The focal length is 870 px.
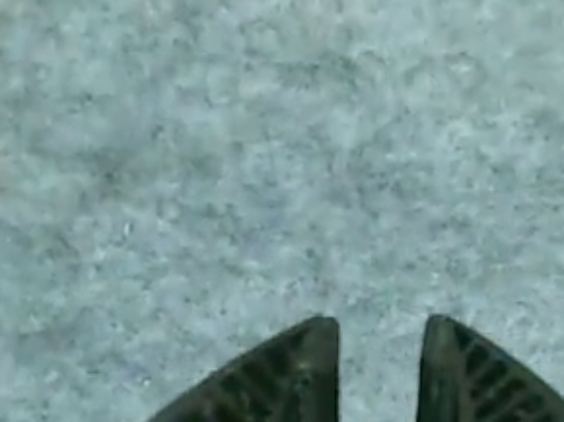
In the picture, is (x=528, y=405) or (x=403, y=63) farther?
(x=403, y=63)

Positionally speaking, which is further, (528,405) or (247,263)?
(247,263)

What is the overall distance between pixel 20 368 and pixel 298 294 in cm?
4.8

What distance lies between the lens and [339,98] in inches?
6.08

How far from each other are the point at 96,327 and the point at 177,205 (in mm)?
25

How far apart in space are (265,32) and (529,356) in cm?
7.4

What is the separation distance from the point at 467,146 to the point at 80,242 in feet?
0.23

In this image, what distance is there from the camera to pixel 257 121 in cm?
15.5

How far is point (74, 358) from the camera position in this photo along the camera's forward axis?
155 millimetres

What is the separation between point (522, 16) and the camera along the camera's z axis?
0.502 ft

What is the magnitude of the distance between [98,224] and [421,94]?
0.198 feet

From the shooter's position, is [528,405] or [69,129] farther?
[69,129]

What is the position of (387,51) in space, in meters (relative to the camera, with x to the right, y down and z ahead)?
(0.019, -0.028, 0.154)

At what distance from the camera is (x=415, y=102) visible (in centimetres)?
15.3

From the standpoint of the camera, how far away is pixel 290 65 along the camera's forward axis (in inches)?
6.14

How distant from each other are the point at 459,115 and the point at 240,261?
46 millimetres

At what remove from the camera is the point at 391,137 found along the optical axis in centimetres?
15.3

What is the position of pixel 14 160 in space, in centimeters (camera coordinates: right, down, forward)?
(-4.6, -0.9, 15.9)

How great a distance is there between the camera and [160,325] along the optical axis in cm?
15.4

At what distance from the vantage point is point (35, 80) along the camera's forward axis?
6.29 inches

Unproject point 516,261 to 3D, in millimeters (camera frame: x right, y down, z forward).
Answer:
(41, 9, 150)
